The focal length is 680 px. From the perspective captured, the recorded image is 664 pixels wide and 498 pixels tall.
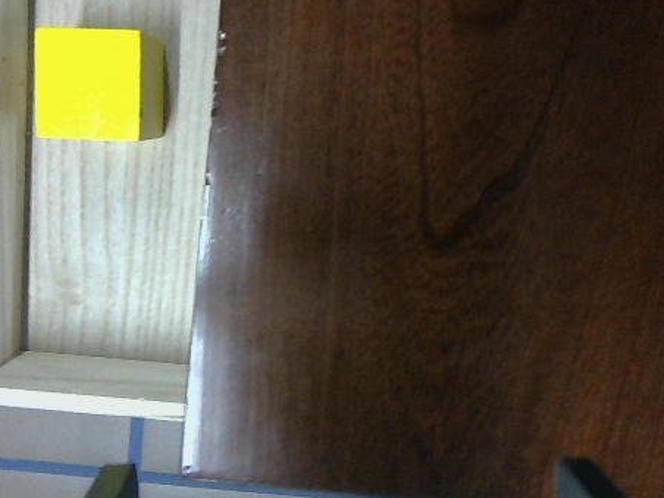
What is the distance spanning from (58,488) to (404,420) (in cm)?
35.2

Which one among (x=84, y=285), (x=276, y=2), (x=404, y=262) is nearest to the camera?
(x=276, y=2)

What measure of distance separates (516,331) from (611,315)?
0.041 meters

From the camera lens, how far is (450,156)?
0.282 meters

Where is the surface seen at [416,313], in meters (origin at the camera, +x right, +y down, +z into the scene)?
(0.036, 0.028, 0.294)

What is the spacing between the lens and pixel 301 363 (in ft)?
0.969

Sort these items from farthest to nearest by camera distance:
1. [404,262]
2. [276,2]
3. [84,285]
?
[84,285], [404,262], [276,2]

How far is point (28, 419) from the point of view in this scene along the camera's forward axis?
20.30 inches

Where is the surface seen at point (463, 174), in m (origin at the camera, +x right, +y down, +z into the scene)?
(0.054, -0.031, 0.284)

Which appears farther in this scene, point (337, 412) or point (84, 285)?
point (84, 285)

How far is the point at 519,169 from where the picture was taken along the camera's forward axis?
0.936ft

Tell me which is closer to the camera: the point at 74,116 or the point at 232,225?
the point at 232,225

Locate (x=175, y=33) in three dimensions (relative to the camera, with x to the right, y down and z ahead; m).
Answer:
(-0.081, -0.112, 0.347)

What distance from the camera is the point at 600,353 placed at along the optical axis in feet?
0.994

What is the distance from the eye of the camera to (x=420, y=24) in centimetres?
27.1

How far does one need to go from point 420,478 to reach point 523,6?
0.205m

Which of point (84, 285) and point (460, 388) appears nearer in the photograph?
point (460, 388)

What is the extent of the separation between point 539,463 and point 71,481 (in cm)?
37.6

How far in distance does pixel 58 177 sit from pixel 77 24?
0.266ft

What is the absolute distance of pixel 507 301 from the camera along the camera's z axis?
0.296m

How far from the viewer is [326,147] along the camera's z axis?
0.912ft

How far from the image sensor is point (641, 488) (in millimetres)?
317

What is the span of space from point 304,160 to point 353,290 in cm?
5.9
